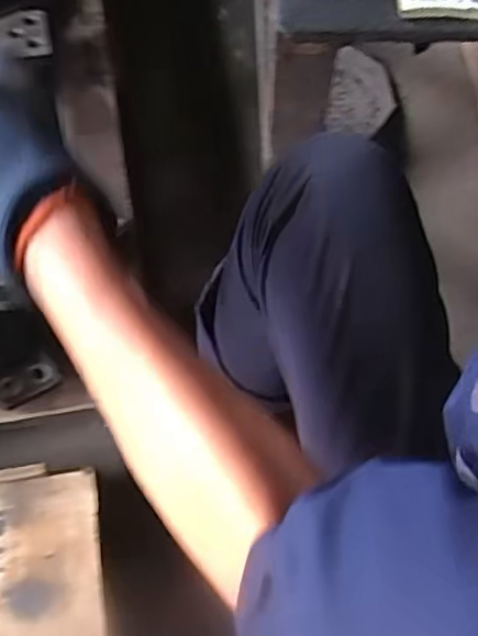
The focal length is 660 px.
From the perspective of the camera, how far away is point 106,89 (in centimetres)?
86.1

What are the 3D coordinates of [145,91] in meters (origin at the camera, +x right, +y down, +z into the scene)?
(-0.124, -0.289, 0.936)

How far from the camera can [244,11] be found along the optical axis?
1080mm

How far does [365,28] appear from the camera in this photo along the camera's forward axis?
24.91 inches

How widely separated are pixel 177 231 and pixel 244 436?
71.1 cm

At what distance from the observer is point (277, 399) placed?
577mm

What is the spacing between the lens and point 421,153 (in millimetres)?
976

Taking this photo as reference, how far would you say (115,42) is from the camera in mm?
920

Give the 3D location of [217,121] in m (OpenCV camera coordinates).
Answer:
(-0.031, -0.270, 0.999)

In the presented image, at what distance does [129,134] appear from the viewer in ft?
3.02

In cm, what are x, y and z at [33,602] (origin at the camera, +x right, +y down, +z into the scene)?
(-20.5, 28.7, 62.5)

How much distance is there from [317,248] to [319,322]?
0.151ft

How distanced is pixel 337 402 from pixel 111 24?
682 mm

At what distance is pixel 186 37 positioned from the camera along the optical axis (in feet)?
3.28

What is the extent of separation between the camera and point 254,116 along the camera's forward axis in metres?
1.03
